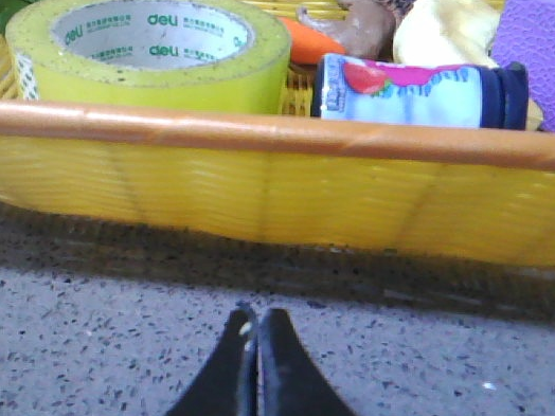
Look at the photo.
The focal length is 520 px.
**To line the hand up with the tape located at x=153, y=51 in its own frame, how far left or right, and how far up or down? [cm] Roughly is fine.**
It's 5 centimeters to the left and 5 centimeters up.

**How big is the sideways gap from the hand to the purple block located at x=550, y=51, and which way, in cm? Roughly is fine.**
14 centimeters to the right.

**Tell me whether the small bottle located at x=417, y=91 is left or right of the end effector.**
Should be right.

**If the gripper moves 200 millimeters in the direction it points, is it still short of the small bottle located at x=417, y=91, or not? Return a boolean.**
false

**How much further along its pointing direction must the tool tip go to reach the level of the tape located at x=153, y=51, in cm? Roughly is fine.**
17 centimeters ahead.

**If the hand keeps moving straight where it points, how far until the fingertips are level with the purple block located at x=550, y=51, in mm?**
155 millimeters.

